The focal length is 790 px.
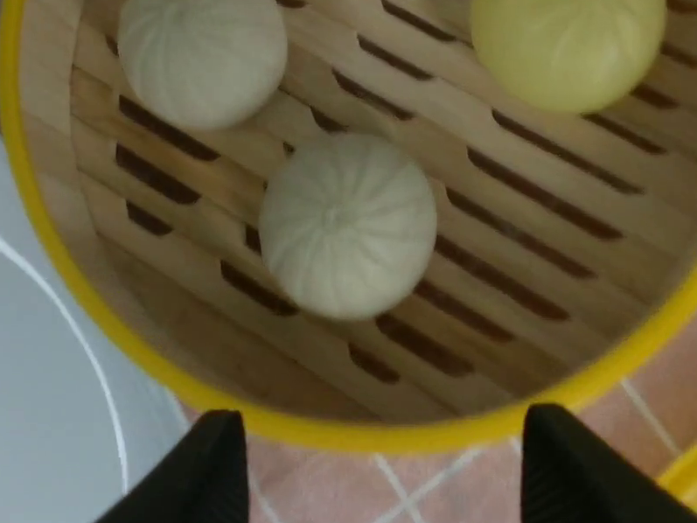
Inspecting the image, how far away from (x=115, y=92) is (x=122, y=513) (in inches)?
8.40

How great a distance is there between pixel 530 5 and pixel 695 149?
0.06 metres

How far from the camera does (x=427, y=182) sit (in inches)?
9.49

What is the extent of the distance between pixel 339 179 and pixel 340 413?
72 millimetres

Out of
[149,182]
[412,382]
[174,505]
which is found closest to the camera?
[174,505]

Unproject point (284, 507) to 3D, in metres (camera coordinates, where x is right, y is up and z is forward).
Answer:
(-0.022, -0.084, 0.272)

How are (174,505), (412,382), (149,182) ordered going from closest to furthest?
(174,505) → (412,382) → (149,182)

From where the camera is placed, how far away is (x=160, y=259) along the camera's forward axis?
26.3 cm

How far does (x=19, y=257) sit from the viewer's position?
11.53 inches

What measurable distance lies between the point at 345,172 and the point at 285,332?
59mm

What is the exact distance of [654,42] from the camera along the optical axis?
0.740 ft

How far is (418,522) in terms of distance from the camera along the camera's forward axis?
265 millimetres

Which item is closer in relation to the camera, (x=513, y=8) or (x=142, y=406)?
(x=513, y=8)

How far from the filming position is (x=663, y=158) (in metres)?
0.24

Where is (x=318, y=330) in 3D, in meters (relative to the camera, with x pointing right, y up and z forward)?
(-0.010, -0.022, 0.253)

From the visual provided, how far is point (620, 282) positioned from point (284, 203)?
10.3 centimetres

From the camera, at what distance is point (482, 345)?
0.24 metres

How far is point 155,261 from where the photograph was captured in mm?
262

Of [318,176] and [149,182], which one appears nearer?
[318,176]

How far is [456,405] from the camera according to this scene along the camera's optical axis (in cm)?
24.0

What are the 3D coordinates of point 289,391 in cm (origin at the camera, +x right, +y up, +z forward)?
(-1.8, -4.0, 24.6)

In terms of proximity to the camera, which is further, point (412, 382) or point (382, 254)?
point (412, 382)

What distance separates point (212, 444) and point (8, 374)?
214 mm
